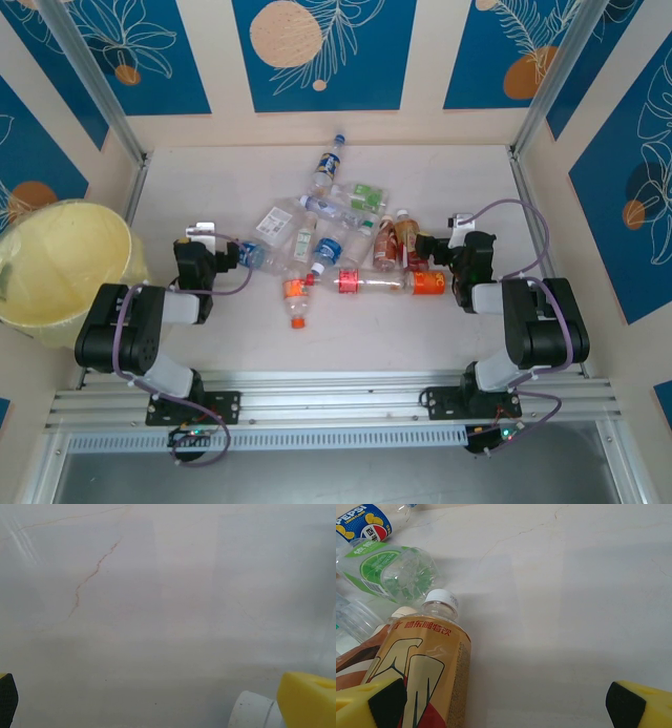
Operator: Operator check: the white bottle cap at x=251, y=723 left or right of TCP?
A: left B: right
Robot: B
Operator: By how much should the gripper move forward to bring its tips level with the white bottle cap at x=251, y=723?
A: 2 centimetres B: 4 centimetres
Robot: A
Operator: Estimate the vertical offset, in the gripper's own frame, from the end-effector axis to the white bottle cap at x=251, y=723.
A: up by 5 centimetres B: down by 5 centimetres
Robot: B
